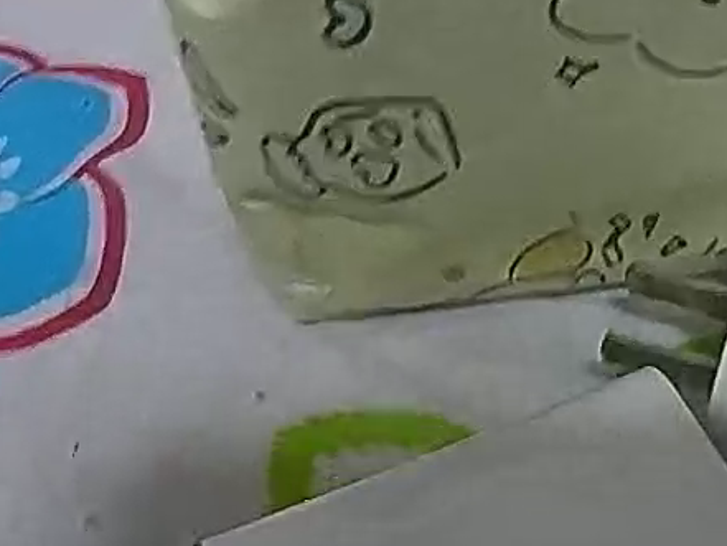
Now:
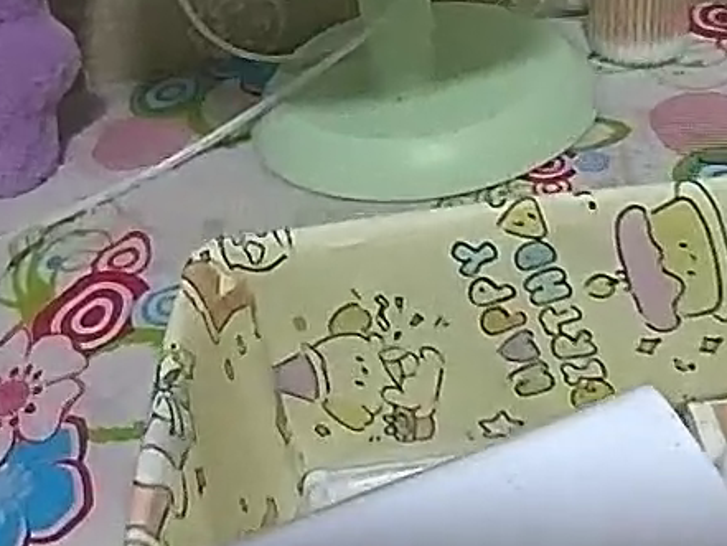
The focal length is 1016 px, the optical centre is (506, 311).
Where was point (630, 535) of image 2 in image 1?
moved
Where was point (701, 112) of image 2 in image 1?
out of view
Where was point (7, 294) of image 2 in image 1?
out of view
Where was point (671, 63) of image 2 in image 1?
out of view
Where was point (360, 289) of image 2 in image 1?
out of view
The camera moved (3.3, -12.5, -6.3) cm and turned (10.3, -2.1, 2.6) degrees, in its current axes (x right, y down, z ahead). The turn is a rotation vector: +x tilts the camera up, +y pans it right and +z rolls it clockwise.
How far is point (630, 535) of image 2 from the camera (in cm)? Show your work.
In image 1: it moved, so can't triangulate
Depth by eye ≈ 10.4 cm
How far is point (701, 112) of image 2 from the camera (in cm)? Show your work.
In image 1: out of view, so can't triangulate
Depth by eye ≈ 48.6 cm
